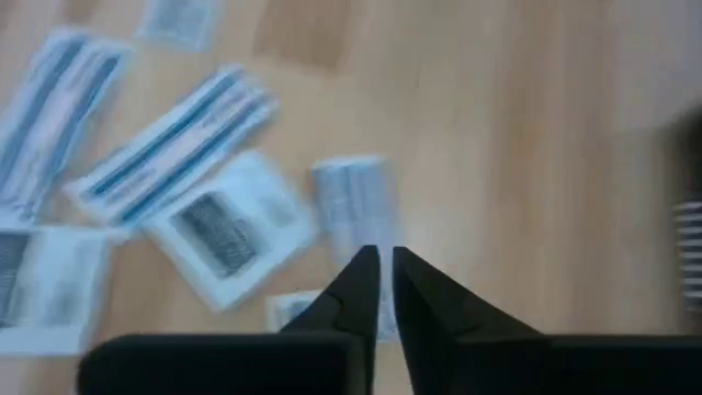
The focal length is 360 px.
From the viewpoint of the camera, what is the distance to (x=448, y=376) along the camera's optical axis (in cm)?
6.2

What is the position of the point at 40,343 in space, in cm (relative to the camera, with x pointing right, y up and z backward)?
(-12.4, -5.8, -14.0)

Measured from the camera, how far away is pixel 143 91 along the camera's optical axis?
16.7 centimetres

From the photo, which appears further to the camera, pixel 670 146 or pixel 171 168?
pixel 670 146

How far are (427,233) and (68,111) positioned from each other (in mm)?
175

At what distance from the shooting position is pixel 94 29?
0.169 meters

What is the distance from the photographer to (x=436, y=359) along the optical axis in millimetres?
67

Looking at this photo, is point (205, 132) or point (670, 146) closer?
point (205, 132)

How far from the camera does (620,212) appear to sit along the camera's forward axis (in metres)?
0.196

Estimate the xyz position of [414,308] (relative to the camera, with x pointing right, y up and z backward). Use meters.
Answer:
(0.014, -0.025, -0.080)

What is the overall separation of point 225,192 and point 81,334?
8.0cm

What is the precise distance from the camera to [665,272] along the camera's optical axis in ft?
0.632

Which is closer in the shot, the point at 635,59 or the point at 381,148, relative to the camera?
the point at 381,148

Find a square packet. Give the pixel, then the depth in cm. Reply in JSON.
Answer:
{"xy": [225, 237], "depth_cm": 15.9}

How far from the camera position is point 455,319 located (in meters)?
0.062

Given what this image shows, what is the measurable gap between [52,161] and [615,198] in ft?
0.927

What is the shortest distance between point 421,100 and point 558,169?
0.085 metres

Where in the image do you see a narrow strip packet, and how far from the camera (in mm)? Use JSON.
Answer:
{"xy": [353, 203], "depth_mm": 172}

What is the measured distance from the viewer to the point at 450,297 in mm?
71
